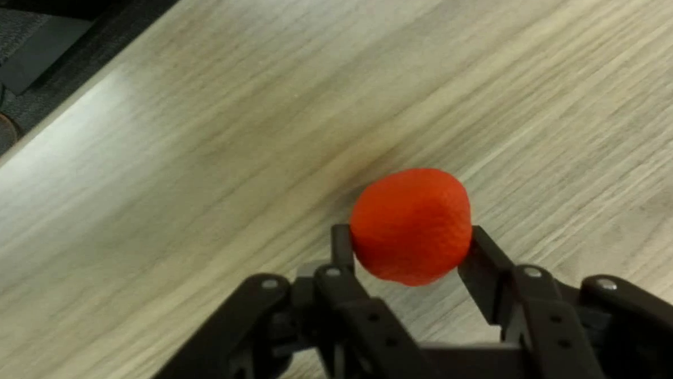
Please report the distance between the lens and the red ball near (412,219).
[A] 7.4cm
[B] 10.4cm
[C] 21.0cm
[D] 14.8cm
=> D
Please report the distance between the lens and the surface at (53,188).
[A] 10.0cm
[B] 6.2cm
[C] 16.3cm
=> C
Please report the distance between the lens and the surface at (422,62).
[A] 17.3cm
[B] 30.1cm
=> A
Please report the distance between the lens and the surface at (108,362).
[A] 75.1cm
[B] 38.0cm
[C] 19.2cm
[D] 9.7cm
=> C
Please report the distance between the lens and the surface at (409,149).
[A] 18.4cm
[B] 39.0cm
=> A
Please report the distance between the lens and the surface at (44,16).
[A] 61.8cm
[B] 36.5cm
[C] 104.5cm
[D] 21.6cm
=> C
